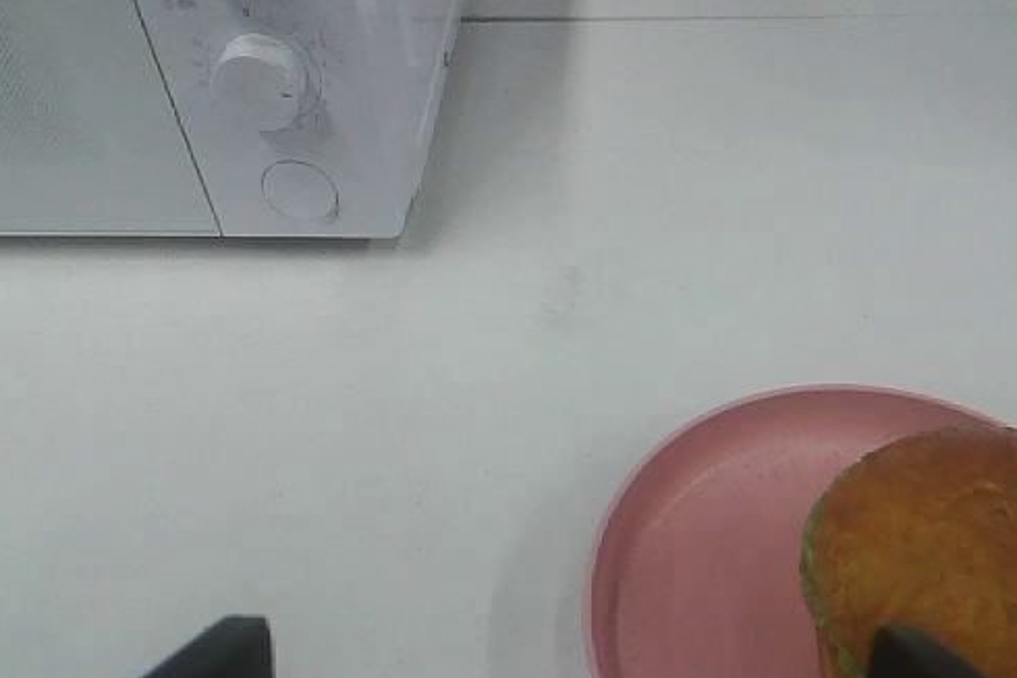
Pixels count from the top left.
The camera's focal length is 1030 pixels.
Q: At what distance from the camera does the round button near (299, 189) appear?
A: Depth: 50.1cm.
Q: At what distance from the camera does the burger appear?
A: Depth: 28.6cm.
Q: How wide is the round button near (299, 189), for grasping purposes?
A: 3.5cm wide.
